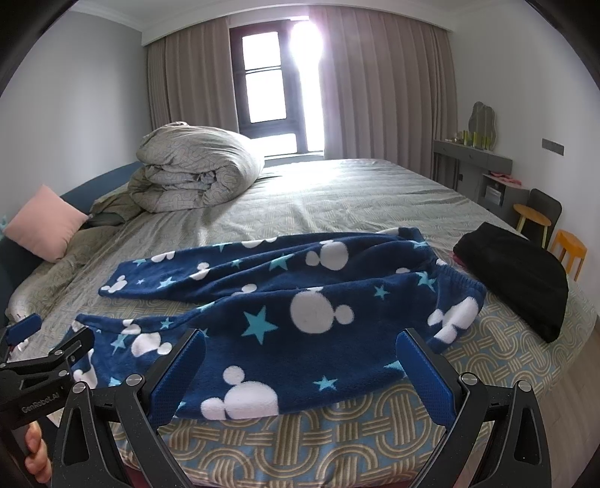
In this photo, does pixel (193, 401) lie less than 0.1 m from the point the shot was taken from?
no
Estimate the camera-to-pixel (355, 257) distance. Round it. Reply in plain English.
It's about 0.4 m away.
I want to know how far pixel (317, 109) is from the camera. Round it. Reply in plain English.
It's 2.0 m away.
